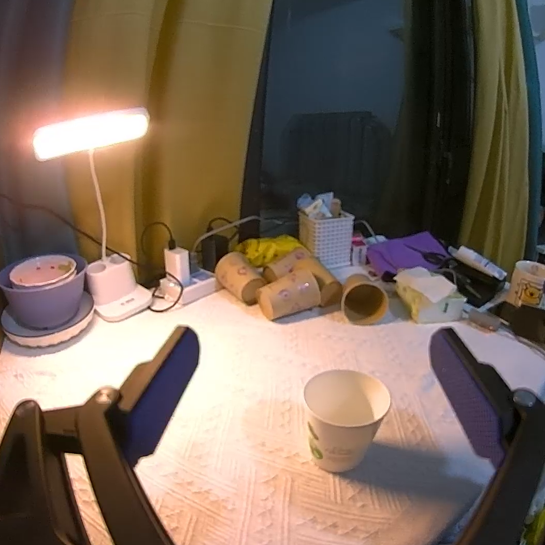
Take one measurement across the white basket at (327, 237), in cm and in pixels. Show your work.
Physical size ≈ 11.4 cm
Edge pixels: (300, 240), (351, 240)
Apparent size = 351 - 300 = 51 px
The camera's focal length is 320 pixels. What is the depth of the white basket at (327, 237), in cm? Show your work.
Depth = focal length * physical size / apparent size = 320 * 11.4 / 51 = 71.5 cm
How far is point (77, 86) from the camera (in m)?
0.33
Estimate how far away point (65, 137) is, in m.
0.27
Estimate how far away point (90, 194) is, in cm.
41.6
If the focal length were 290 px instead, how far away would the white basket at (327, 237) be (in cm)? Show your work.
Depth = focal length * physical size / apparent size = 290 * 11.4 / 51 = 64.8 cm
